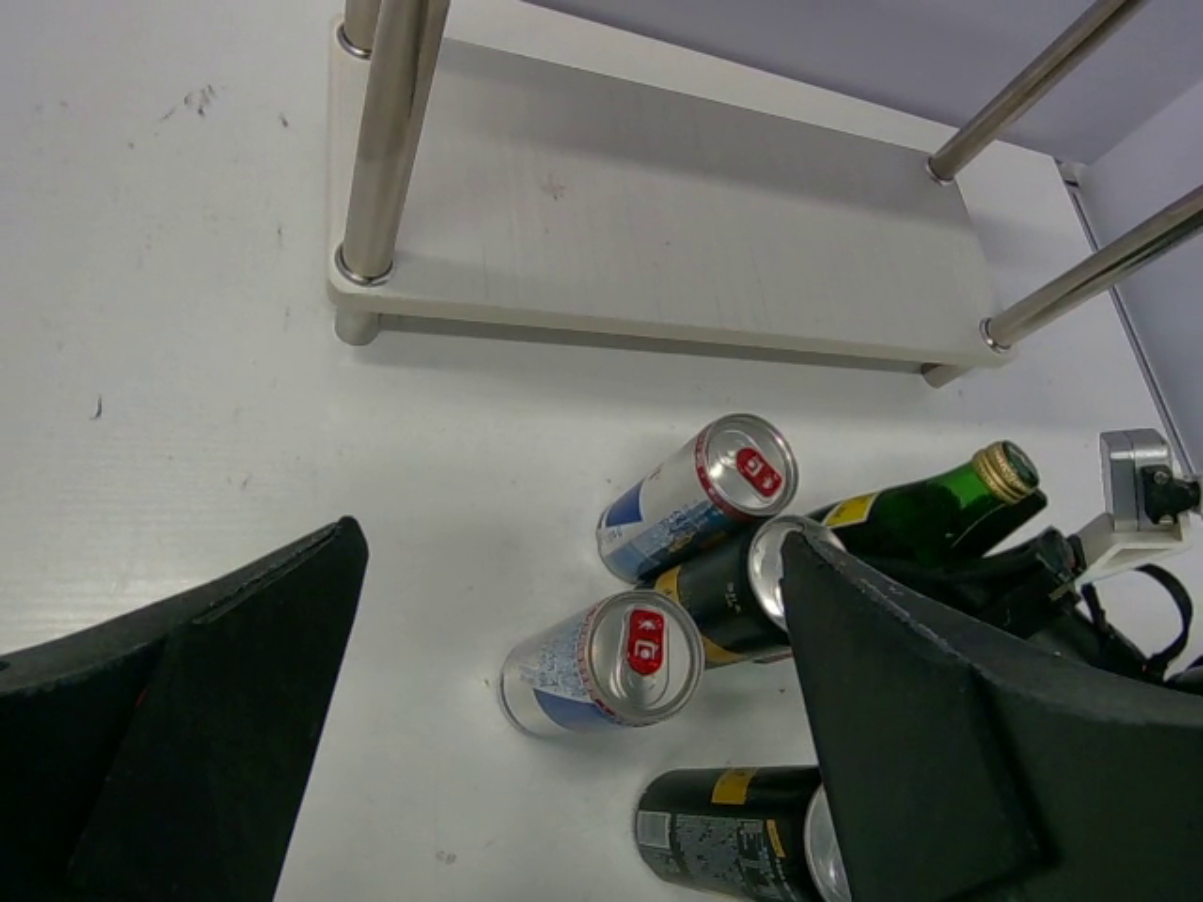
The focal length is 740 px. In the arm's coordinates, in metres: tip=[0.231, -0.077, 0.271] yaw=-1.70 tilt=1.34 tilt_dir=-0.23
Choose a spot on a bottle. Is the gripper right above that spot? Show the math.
Bottle: at (946, 517)
Where the gripper would land: (391, 691)
Offset right in the image ~ 0.228 m
Offset up in the image ~ 0.075 m
Image right, in the arm's axes = (cos(yaw), sin(yaw)) = (cos(-1.70), sin(-1.70)) = (-0.129, -0.992)
Image up, in the arm's axes = (-sin(yaw), cos(yaw)) = (0.992, -0.129)
Move = offset right * image right + offset up * image up = 0.228 * (-0.129, -0.992) + 0.075 * (0.992, -0.129) = (0.045, -0.236) m
New position = tip + move = (0.231, -0.077) + (0.045, -0.236) = (0.276, -0.313) m
Distance to move = sqrt(0.045**2 + (-0.236)**2) = 0.240 m
Lined up (within 0.02 m)? 0.240 >= 0.02, so no
